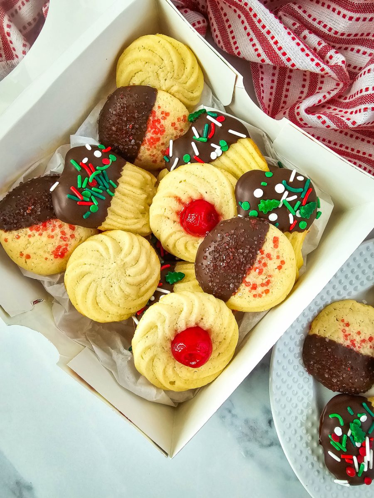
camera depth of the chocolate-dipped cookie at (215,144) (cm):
36.9
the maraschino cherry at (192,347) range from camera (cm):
33.8
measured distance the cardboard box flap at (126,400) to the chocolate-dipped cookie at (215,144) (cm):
15.0
